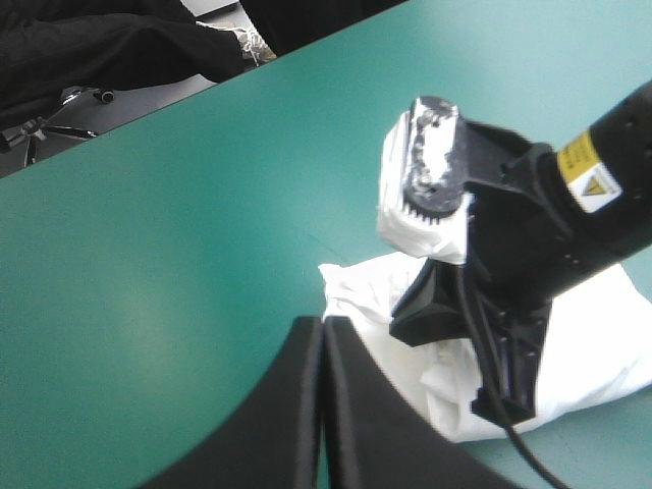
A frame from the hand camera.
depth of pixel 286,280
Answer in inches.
19.4 inches
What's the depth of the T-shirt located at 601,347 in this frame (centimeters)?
40.5 centimeters
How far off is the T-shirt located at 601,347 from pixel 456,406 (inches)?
4.9 inches
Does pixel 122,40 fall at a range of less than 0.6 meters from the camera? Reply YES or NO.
NO
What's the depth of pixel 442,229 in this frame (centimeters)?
21.8 centimeters
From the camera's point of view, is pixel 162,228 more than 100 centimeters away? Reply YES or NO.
NO
